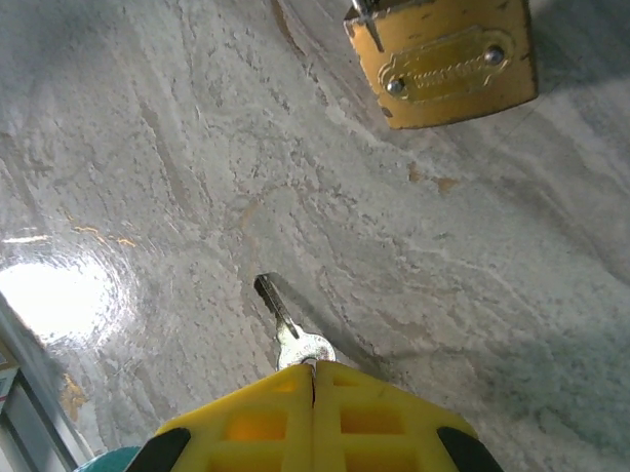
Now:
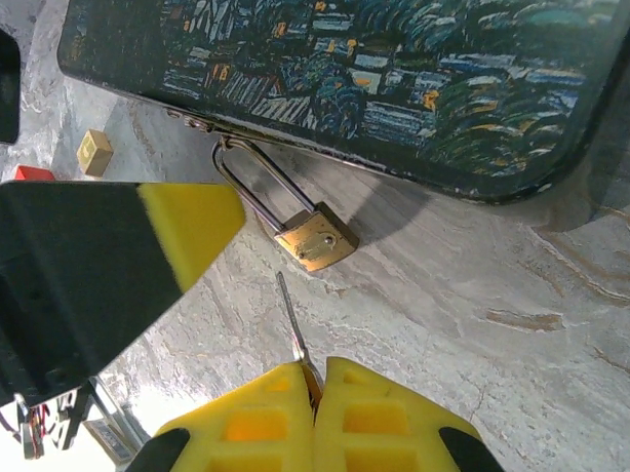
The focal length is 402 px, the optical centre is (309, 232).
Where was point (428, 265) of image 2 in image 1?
out of view
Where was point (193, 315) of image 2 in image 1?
[117, 171]
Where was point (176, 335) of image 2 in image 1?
[85, 199]
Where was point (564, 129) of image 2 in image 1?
moved
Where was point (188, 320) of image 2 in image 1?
[106, 178]
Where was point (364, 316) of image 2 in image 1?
[493, 244]
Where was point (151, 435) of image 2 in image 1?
[35, 339]
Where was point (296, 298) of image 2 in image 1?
[334, 177]
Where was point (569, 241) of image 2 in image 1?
out of view
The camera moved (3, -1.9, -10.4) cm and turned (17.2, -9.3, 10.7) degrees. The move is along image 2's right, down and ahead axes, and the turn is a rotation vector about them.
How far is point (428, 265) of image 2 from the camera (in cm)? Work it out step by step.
Same point in image 1: out of view, so can't triangulate
Estimated depth ≈ 16.3 cm
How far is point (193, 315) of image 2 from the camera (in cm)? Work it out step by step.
Same point in image 1: (117, 171)
Lens distortion: small
Corrected for the turn = (117, 171) rotated by (-17.2, 9.3, -10.7) degrees = (194, 321)
Shift in y = 321 − 315 = 6 px, too small to triangulate
Estimated depth ≈ 25.6 cm
